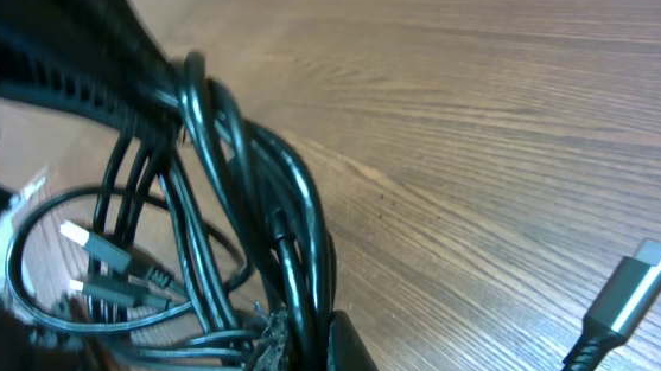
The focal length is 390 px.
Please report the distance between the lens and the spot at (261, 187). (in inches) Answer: 4.3 in
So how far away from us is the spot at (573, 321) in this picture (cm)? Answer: 27.5 cm
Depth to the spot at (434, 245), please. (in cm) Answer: 35.0 cm
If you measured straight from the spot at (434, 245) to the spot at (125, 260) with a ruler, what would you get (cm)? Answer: 26.6 cm
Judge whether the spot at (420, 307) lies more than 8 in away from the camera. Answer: yes
